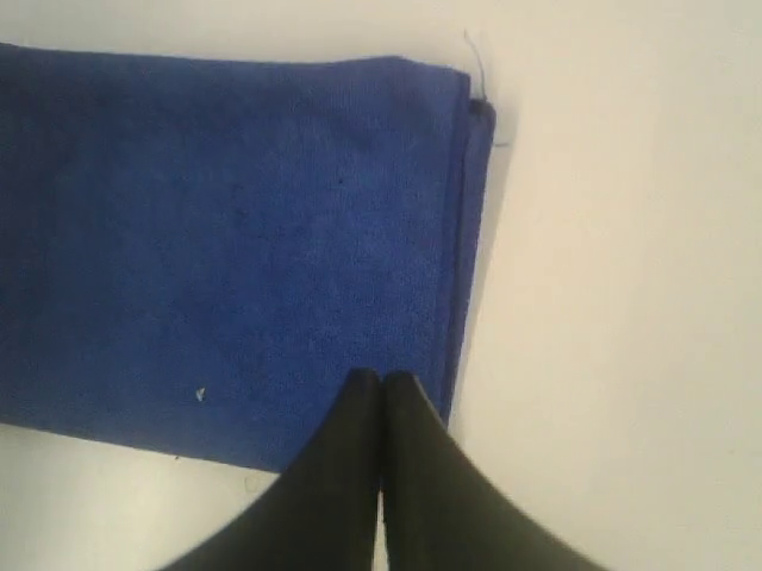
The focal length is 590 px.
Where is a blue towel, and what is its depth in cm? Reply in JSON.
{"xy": [231, 232], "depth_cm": 25.6}
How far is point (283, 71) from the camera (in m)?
0.246
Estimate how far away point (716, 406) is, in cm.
23.8
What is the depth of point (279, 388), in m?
0.257
